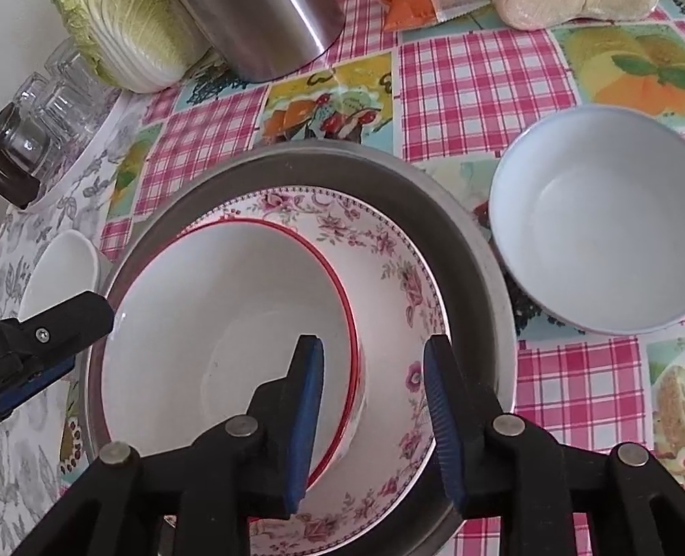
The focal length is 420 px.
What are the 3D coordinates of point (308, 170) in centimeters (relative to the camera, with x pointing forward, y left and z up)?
(21.4, 1.8, 5.6)

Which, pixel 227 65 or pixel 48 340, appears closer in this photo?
pixel 48 340

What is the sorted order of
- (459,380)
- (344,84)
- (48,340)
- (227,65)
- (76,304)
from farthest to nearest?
1. (227,65)
2. (344,84)
3. (76,304)
4. (48,340)
5. (459,380)

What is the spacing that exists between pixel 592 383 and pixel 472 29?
11.00 inches

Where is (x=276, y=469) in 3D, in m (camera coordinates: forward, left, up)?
(0.074, 0.013, -0.037)

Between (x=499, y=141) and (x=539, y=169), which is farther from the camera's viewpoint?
(x=499, y=141)

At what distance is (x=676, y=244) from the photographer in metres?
0.148

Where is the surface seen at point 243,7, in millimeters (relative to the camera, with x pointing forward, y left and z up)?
(285, 86, 218)

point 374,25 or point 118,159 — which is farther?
point 118,159

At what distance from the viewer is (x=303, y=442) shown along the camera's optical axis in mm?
86

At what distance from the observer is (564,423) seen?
6.84 inches

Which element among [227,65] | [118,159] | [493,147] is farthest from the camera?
[118,159]

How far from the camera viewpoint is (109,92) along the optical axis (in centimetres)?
44.4

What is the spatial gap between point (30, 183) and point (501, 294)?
569 millimetres

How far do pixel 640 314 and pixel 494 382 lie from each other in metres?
0.072

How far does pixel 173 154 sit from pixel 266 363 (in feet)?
0.809

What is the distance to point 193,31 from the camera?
1.185 feet

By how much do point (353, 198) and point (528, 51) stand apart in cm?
19.2

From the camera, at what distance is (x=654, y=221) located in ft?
0.528

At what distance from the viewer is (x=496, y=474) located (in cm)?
7.0

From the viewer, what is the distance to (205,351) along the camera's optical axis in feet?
0.682

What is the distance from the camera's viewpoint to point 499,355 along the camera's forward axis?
0.470 ft

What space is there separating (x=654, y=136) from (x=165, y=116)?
0.435m
